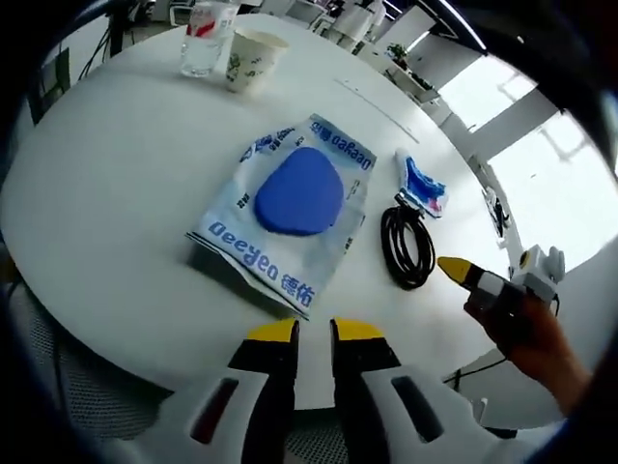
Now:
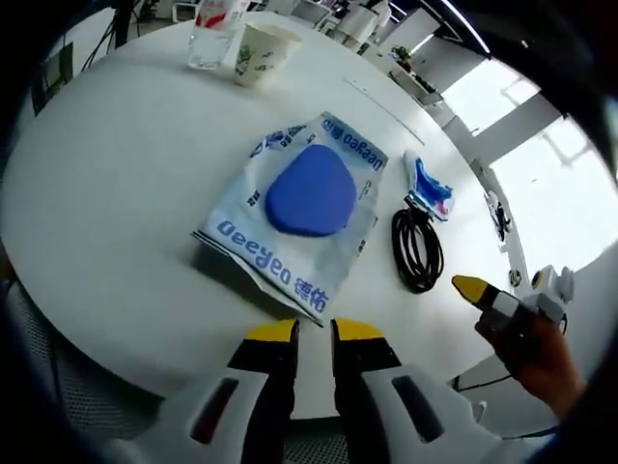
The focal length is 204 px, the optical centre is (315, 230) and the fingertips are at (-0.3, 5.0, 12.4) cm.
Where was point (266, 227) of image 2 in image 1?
[255, 228]
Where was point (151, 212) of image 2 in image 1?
[148, 216]
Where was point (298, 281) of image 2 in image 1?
[285, 277]
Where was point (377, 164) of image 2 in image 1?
[365, 164]
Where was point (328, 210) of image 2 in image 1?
[316, 210]
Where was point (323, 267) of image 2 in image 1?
[310, 264]
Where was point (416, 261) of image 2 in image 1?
[405, 257]
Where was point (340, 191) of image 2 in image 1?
[328, 192]
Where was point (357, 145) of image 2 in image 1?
[346, 146]
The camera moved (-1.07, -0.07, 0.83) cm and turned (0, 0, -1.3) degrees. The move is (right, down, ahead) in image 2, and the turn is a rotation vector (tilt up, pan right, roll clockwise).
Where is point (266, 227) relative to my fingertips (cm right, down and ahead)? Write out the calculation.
In image 1: (255, 228)
Lens distortion: small
With the camera's turn undone = (255, 228) rotated by (0, 0, 1.3) degrees = (255, 227)
Disparity in x = 255 - 266 = -11 px
Pixels from centre = 255 - 315 = -60 px
Depth = (focal length * move right - pixels from centre * move ahead) / disparity = (204 * (-1.07) - (-60) * 0.83) / (-11) = (-218.28 - (-49.8)) / (-11) = -168.48 / (-11) = 15.3 cm
Right of the camera = (x - centre x) * depth / focal length = (266 - 315) * 15.3 / 204 = -3.7 cm
Down from the camera = (y - centre y) * depth / focal length = (227 - 230) * 15.3 / 204 = -0.2 cm
From the fingertips = (right, down, depth) - fingertips = (-3.7, -0.2, 15.3) - (-0.3, 5.0, 12.4) = (-3.4, -5.2, 2.9) cm
Would the fingertips close on that exact spot? no
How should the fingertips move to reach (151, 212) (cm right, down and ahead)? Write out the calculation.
In image 1: (148, 216)
Lens distortion: too large to triangulate
Estimated depth ~ 10.7 cm
Right of the camera ~ -11.3 cm
Down from the camera ~ -1.2 cm
From the fingertips = (right, down, depth) - fingertips = (-11.3, -1.2, 10.7) - (-0.3, 5.0, 12.4) = (-11.0, -6.2, -1.7) cm
Would the fingertips close on that exact spot? no
